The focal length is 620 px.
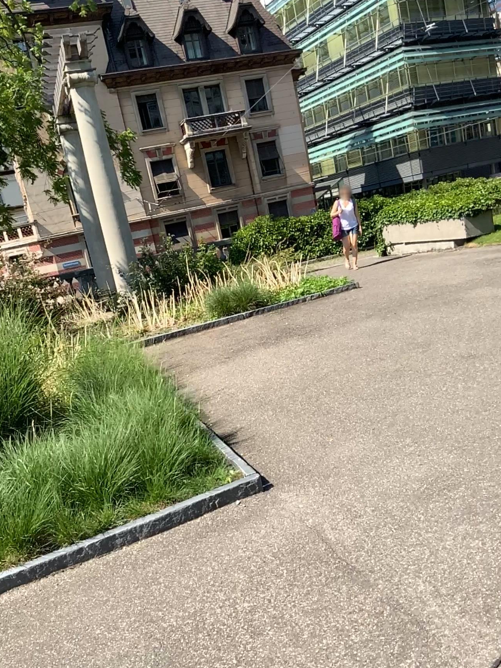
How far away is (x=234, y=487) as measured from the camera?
10.8 feet

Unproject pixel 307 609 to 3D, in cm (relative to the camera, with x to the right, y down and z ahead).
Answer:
(21, 100, 225)

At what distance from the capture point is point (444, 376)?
4439 mm

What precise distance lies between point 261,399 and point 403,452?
5.10 feet

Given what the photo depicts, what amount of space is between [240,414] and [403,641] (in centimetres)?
259

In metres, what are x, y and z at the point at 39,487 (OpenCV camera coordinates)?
(-1.11, 0.80, 3.22)

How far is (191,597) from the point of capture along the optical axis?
8.19ft

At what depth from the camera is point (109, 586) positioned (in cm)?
272

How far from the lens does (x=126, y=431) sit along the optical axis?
345cm

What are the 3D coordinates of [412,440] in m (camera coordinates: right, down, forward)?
(0.92, 0.60, 3.50)

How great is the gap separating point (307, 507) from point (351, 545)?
45 cm

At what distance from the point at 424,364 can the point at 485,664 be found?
3165 millimetres

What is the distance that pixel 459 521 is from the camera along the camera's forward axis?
256 centimetres

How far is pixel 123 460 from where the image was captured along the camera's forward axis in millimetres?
3388

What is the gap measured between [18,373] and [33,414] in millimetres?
428

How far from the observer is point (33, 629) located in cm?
254

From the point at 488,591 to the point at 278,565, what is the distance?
0.85 meters

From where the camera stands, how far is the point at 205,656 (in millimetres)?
2137
